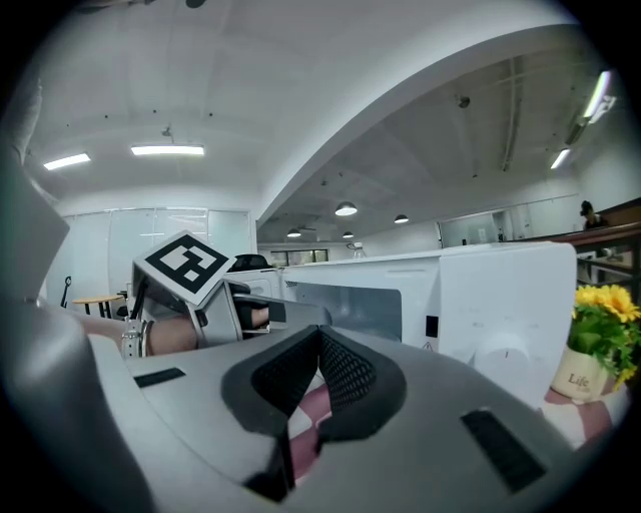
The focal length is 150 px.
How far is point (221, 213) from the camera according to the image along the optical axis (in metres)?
2.908

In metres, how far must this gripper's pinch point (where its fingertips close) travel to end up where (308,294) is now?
0.318

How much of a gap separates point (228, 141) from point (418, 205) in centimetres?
593.7

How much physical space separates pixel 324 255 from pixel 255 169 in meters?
4.458

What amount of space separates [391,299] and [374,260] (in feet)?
1.026

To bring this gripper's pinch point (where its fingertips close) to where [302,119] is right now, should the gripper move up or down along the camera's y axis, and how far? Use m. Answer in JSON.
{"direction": "up", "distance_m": 1.890}

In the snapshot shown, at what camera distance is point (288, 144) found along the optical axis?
1.977 m

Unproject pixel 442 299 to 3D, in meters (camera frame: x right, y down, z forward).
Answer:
(0.091, 0.033, 0.094)

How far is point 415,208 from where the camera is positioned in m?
4.930

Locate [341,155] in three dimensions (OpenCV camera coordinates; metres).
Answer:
(0.430, -2.178, 2.934)

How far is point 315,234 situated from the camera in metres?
6.434

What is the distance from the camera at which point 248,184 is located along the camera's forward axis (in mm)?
3189

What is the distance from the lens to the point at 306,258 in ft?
20.712

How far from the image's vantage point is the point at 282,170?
2.151 metres

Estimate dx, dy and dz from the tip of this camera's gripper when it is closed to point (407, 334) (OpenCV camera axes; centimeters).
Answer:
(9.9, 3.1, 3.3)

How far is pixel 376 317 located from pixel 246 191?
3.723 metres

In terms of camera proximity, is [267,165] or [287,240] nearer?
[267,165]

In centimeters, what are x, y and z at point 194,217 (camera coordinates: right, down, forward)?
(-265.9, -79.7, 259.4)

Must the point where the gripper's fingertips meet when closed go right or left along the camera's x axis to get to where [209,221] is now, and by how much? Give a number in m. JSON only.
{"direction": "left", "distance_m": 2.370}

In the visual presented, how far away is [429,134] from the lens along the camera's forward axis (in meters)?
2.256

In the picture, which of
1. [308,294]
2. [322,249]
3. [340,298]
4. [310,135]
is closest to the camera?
[308,294]

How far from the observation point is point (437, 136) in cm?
225.2

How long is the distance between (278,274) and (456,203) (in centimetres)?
591.8

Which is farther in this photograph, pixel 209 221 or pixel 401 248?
pixel 401 248

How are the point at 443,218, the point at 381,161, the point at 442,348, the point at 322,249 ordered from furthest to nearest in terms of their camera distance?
the point at 322,249, the point at 443,218, the point at 381,161, the point at 442,348

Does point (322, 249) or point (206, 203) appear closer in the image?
point (206, 203)

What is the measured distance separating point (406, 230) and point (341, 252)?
114.15 inches
